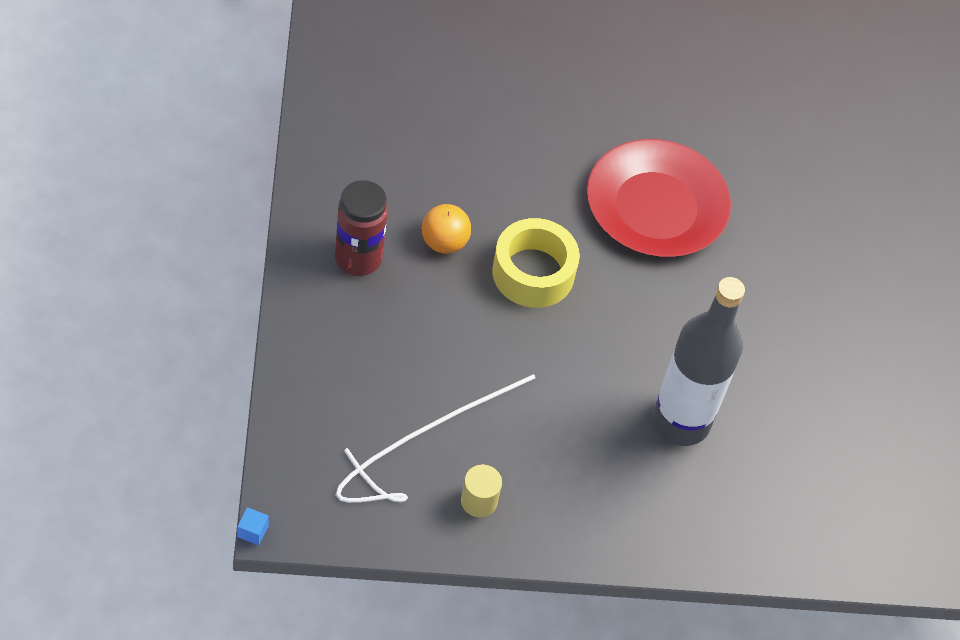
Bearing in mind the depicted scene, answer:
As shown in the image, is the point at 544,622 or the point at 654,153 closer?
the point at 654,153

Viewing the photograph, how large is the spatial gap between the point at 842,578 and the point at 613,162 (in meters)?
0.653

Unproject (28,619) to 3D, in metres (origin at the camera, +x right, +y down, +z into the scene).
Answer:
(-0.670, 0.445, 2.910)

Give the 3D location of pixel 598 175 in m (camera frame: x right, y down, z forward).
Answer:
(0.160, -0.195, 2.643)

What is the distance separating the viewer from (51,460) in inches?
120.27

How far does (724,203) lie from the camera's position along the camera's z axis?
2.637m

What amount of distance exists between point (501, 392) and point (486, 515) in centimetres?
17.3

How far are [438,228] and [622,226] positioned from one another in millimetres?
259

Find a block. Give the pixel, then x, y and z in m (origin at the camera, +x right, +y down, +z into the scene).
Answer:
(252, 526), at (-0.267, 0.242, 2.301)

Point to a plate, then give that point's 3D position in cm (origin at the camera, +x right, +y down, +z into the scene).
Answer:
(659, 197), at (24.3, -16.6, 265.2)

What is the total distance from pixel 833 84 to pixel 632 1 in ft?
1.029

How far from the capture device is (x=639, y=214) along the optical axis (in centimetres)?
263.4

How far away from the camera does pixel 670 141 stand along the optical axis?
8.799ft

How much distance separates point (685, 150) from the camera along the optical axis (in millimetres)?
2678

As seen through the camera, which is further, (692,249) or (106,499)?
(106,499)

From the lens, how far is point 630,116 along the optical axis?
2729 millimetres

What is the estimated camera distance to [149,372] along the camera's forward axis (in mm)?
3158

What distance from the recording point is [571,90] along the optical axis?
2743 mm

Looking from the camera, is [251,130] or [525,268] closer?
[525,268]
